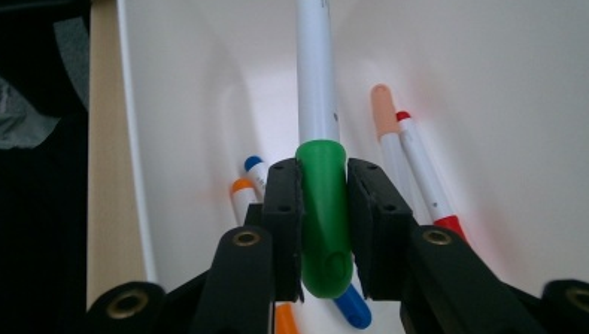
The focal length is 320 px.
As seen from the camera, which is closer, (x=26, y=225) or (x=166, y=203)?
(x=166, y=203)

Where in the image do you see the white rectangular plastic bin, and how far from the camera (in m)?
[503, 96], 0.180 m

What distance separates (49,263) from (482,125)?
0.347m

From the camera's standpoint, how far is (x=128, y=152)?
250 mm

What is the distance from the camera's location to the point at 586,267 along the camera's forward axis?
0.157m

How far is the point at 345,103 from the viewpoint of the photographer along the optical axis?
26.8 cm

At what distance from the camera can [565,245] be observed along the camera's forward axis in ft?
0.542

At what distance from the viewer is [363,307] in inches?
7.82

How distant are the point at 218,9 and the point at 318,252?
183 millimetres

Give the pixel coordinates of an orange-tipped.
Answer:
(242, 197)

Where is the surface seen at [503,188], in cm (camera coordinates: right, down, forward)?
(12.9, 1.3, 19.8)

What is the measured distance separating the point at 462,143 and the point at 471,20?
80 millimetres

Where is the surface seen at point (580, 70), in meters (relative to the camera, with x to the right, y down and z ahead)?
(0.124, -0.042, 0.138)

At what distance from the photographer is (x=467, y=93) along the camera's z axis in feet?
0.674

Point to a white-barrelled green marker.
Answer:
(318, 111)

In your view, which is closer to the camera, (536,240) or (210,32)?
(536,240)

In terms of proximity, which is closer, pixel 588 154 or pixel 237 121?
pixel 588 154

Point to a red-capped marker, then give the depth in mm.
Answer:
(427, 179), 230 mm

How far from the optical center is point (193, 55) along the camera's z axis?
214 millimetres

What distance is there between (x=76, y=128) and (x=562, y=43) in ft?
1.291

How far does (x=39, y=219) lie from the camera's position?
11.09 inches
